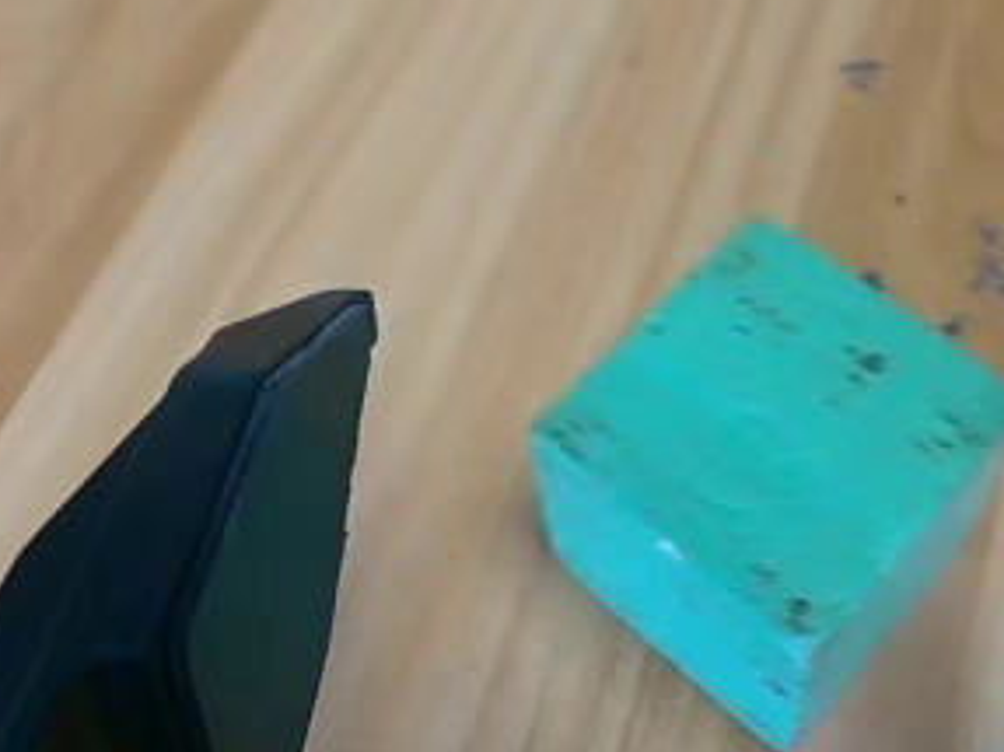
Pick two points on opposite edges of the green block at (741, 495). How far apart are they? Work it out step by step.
Physical size ≈ 5.1 cm
Edge pixels: (632, 624), (900, 310)
Size in the image = sqrt((900 - 632)^2 + (624 - 310)^2) = 413 px
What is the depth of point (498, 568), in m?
0.187
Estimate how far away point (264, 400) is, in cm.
9.4
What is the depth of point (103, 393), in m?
0.202
